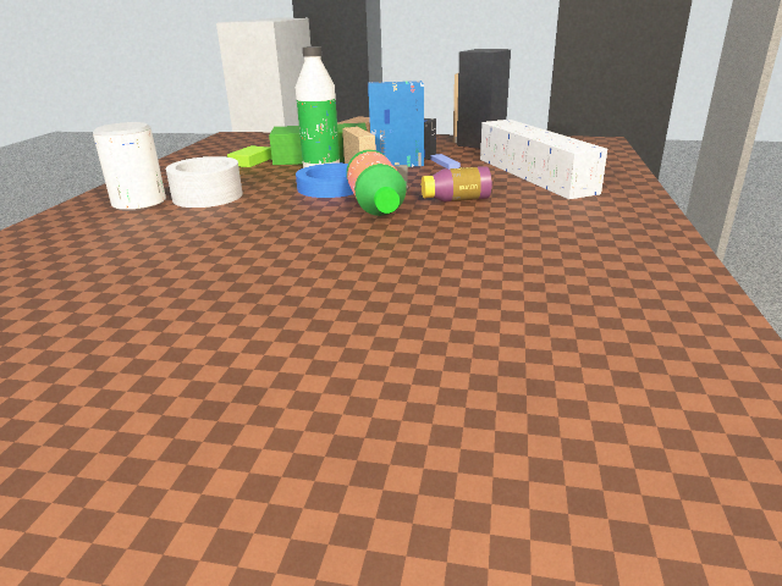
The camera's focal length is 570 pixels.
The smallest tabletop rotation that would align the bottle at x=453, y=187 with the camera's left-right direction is 9°.
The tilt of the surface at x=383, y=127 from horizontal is 90°.
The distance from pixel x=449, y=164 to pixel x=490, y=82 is 19.1 cm.
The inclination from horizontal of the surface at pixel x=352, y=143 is 90°.
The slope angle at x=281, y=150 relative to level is 90°.
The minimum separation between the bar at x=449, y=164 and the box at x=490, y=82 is 10.0 cm.
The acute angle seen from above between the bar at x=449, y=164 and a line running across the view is 69°.
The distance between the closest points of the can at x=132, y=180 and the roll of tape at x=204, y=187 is 0.9 cm.
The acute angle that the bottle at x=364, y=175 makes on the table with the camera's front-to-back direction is 11°.
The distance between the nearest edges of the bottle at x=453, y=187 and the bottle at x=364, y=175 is 3.3 cm.
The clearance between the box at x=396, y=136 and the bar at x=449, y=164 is 1.9 cm.
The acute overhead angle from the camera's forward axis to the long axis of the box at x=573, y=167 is 20°.
